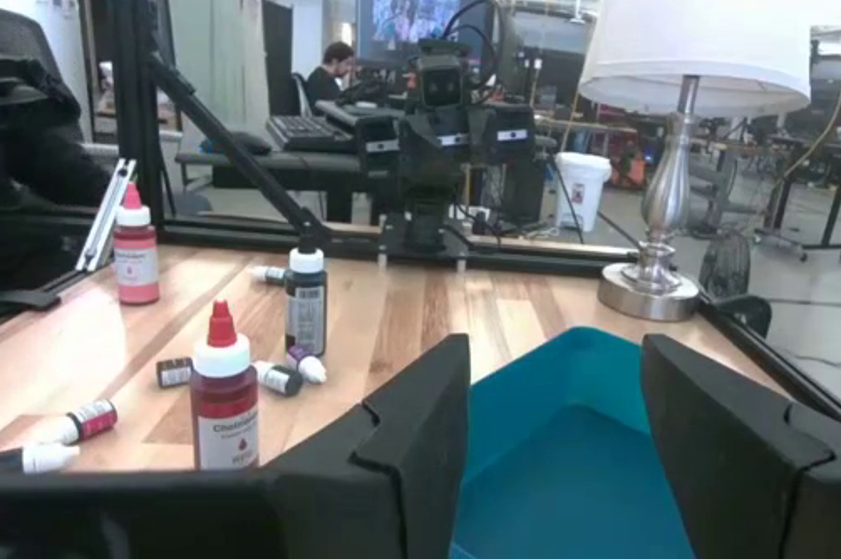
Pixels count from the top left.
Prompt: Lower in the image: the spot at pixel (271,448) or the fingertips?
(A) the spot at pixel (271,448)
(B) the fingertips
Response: (A)

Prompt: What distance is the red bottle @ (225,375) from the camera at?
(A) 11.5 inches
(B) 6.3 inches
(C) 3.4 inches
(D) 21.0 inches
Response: (A)

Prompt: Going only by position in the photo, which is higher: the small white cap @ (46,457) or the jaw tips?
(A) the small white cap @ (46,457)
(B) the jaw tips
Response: (B)

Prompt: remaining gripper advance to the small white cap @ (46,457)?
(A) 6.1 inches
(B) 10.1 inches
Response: (A)

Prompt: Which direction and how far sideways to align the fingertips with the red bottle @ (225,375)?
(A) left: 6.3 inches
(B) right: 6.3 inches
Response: (A)

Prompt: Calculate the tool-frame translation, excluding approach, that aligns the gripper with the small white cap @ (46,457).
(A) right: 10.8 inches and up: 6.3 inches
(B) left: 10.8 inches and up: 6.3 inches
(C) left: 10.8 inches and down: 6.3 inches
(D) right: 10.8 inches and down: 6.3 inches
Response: (C)

